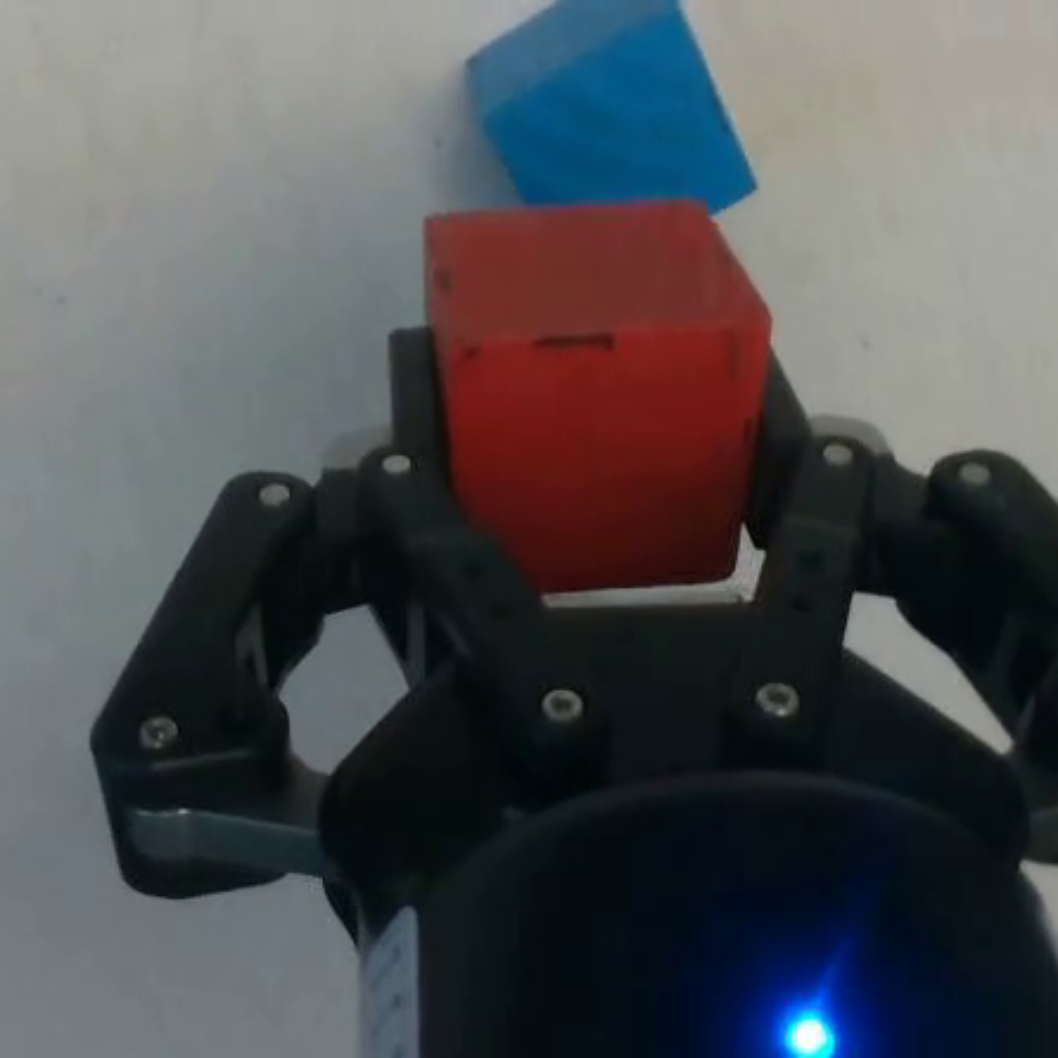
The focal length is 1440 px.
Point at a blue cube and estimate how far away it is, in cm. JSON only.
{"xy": [617, 107], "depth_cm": 32.8}
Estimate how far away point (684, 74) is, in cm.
32.4
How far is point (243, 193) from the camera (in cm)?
38.5
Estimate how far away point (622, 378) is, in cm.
18.9
